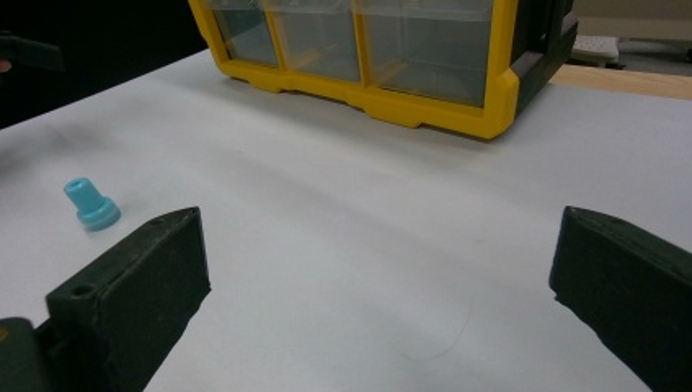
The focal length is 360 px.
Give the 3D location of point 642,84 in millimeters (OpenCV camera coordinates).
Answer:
(287, -108, 341)

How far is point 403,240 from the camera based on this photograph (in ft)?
0.69

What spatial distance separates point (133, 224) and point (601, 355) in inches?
11.74

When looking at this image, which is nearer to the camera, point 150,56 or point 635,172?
point 635,172

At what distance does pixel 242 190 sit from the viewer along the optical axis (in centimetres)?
28.0

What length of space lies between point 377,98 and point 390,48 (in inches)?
1.71

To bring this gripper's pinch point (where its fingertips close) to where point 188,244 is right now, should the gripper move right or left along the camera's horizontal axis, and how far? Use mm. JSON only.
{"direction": "left", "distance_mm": 45}

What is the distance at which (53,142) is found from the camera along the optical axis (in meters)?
0.42

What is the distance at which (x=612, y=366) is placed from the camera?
14.2cm

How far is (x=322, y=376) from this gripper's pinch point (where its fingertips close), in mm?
89

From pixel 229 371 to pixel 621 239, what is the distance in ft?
0.54

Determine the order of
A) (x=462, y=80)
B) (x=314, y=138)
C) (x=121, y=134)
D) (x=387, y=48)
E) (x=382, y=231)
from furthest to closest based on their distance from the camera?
(x=121, y=134)
(x=314, y=138)
(x=387, y=48)
(x=462, y=80)
(x=382, y=231)

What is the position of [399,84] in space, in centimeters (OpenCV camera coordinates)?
(4.7, -9.7, 30.9)

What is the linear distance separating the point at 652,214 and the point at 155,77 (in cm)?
62.0

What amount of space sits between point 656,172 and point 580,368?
15.3cm

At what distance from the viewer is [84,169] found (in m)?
0.35

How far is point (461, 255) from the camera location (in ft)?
0.65

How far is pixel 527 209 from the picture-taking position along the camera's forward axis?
215 mm

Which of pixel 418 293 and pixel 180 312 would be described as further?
pixel 418 293

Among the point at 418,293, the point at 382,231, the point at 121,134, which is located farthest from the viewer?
the point at 121,134

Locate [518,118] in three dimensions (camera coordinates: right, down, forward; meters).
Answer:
(0.145, -0.065, 0.296)

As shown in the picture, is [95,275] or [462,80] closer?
[95,275]

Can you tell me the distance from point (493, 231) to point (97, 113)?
0.51m

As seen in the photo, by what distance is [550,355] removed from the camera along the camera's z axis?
149mm

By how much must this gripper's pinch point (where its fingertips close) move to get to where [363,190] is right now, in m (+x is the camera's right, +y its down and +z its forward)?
(0.004, -0.010, 0.143)

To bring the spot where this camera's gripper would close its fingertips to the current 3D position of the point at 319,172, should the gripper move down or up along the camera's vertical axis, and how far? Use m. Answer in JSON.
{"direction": "up", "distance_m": 0.025}

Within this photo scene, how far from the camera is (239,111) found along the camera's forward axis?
1.310ft
